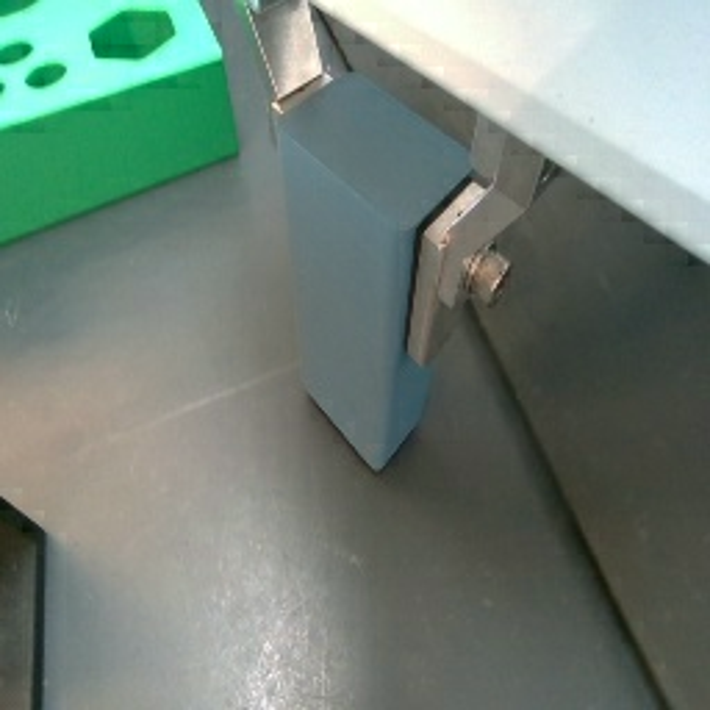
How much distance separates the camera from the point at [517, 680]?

15.5 centimeters.

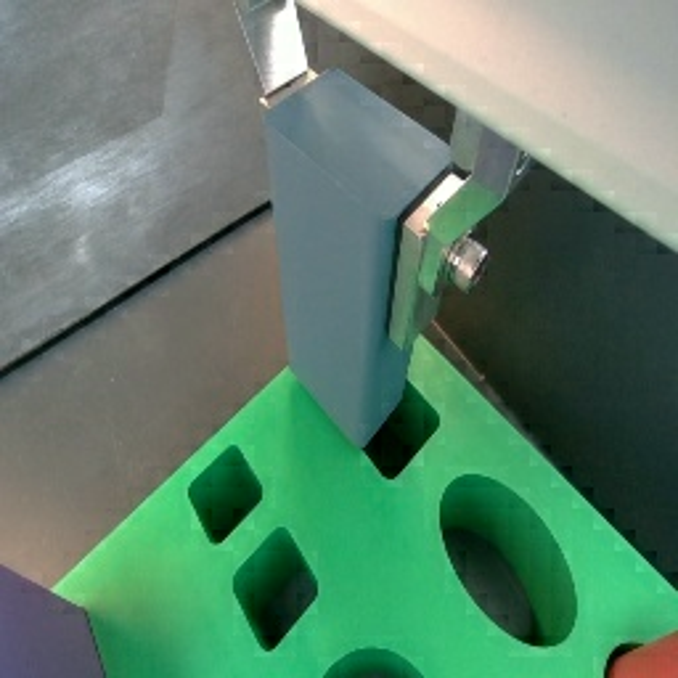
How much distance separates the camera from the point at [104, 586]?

16.8 centimeters.

